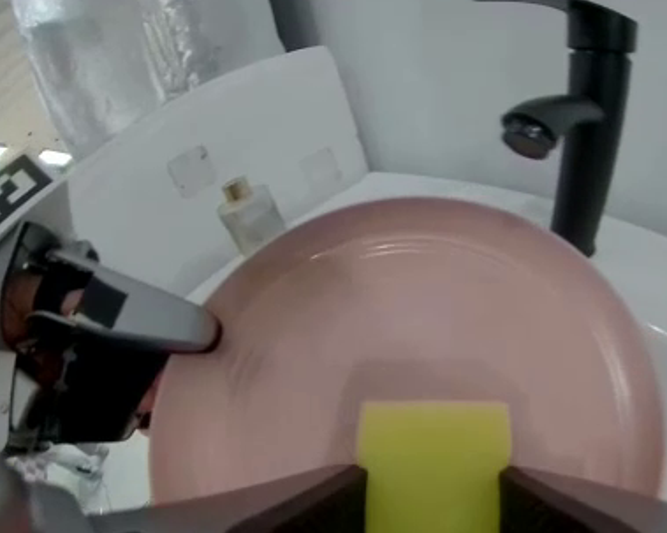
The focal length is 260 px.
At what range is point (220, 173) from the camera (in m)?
0.40

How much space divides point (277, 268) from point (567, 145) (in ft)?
0.70

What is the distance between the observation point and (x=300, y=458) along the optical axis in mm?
113

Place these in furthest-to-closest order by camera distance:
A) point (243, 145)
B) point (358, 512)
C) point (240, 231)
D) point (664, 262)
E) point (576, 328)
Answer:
point (243, 145)
point (240, 231)
point (664, 262)
point (576, 328)
point (358, 512)

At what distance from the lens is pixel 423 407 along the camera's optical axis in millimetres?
83

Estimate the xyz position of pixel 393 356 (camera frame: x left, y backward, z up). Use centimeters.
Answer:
(-2.8, -12.5, -4.4)

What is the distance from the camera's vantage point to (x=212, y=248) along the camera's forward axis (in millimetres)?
419

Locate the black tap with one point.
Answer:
(574,101)

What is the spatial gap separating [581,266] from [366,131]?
17.46 inches

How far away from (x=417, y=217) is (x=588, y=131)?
0.12m

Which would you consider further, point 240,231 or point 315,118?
point 315,118

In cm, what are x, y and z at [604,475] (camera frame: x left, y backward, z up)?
(-9.8, -4.3, -7.6)

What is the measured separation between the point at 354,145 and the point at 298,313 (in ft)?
1.25

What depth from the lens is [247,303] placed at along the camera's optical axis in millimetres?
179

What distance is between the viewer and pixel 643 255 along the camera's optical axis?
5.00 inches

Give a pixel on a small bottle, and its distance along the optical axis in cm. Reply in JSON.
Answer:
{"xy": [250, 213], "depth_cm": 33.3}

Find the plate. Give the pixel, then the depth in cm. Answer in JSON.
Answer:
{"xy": [425, 329], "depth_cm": 12.5}

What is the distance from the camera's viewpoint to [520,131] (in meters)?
0.10

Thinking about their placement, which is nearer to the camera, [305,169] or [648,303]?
[648,303]

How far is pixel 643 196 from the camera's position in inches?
5.69
